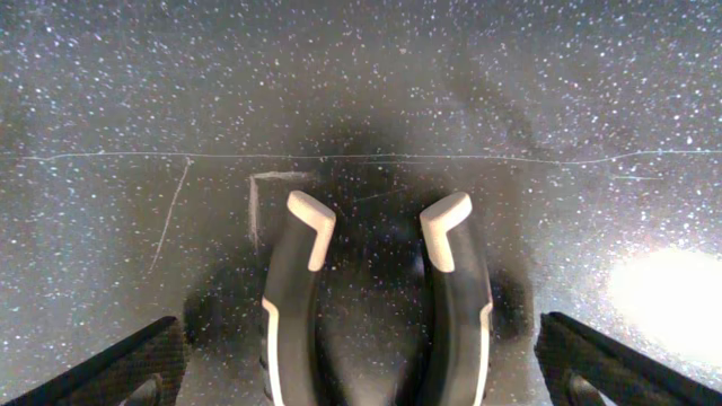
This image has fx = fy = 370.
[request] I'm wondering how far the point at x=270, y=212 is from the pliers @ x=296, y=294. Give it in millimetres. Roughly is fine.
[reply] 24 mm.
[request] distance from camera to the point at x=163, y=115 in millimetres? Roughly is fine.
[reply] 93 mm.
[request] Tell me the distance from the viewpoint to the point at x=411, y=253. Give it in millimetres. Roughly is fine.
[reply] 100 mm.
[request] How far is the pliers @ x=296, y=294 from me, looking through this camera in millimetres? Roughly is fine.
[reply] 84 mm.
